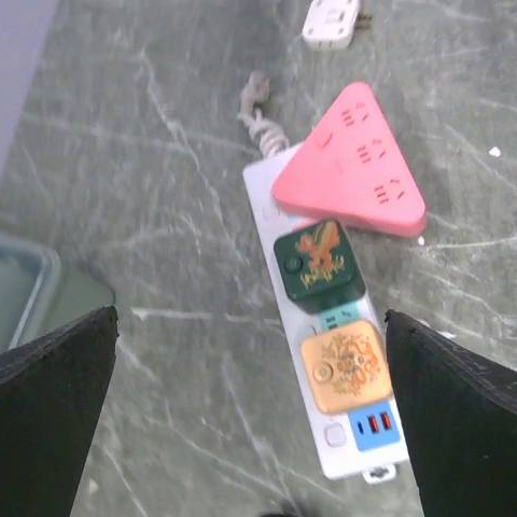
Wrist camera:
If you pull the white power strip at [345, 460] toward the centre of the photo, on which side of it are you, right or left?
Left
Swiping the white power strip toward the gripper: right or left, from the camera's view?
Left
